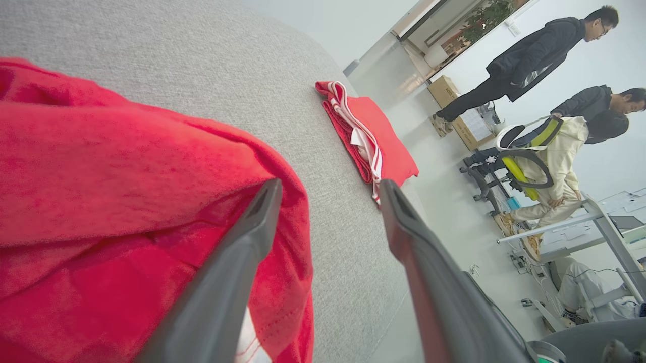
Question: what is distance of the point at (372, 236) to the camera
[a] 0.03m
[b] 0.06m
[c] 0.26m
[d] 0.12m
Answer: c

Question: What is the depth value of the point at (104, 58)?
[a] 0.15m
[b] 0.27m
[c] 0.49m
[d] 0.08m
Answer: a

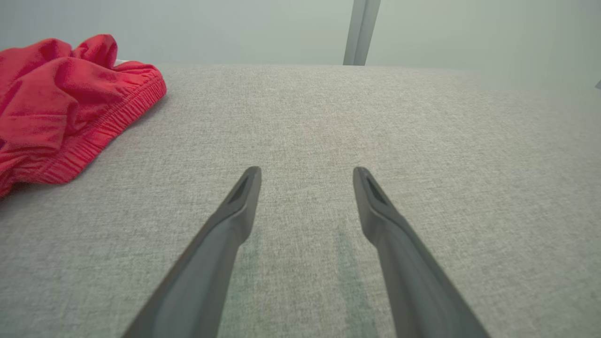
Question: what is distance of the point at (178, 199) to the camera
[a] 0.07m
[b] 0.44m
[c] 0.13m
[d] 0.24m
Answer: c

Question: What is the depth value of the point at (75, 249)?
[a] 0.07m
[b] 0.10m
[c] 0.27m
[d] 0.17m
Answer: b

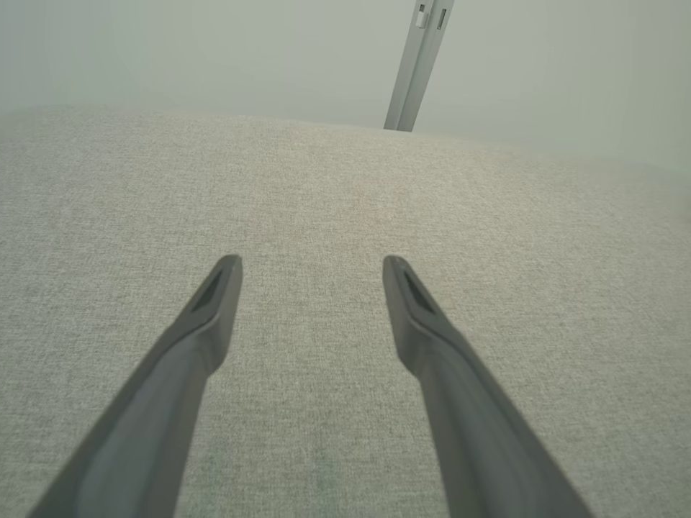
Question: what is distance of the point at (548, 97) to the camera
[a] 0.70m
[b] 0.45m
Answer: a

Question: What is the depth value of the point at (579, 391)?
[a] 0.10m
[b] 0.21m
Answer: b

